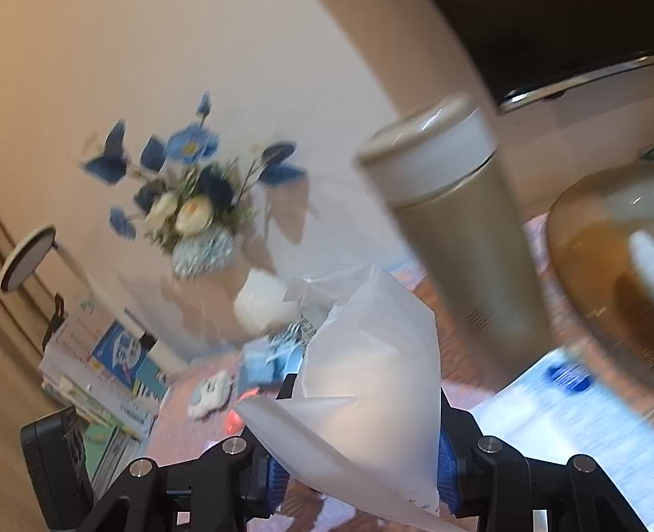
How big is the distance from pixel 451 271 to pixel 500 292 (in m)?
0.032

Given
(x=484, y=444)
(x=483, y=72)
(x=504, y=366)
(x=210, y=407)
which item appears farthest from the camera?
(x=210, y=407)

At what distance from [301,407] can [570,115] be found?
17.97 inches

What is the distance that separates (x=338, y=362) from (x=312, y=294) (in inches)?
1.04

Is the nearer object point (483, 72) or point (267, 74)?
point (483, 72)

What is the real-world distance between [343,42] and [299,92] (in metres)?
0.084

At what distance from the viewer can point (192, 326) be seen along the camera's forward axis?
24.92 inches

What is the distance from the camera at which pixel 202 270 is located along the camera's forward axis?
40.7 centimetres

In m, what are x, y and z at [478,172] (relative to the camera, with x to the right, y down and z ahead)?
(0.067, -0.044, 0.132)

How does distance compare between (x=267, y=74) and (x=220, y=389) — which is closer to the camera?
(x=267, y=74)

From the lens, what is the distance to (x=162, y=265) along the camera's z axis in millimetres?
561

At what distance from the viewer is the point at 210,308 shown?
595 mm

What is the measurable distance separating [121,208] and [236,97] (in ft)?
0.793

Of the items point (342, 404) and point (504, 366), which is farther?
point (504, 366)

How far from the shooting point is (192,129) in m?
0.341

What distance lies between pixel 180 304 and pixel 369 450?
2.027ft

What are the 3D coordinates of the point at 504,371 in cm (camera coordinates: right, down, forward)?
(12.2, 7.1, 19.1)

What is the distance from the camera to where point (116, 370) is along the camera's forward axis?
570 millimetres

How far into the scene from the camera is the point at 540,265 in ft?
0.912

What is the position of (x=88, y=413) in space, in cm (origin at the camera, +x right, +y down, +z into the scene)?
(-58.7, 32.7, 56.2)

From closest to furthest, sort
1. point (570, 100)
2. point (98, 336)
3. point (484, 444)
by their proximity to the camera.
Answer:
point (484, 444)
point (570, 100)
point (98, 336)

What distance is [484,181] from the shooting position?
5.27 inches

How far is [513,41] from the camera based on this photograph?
0.671 ft
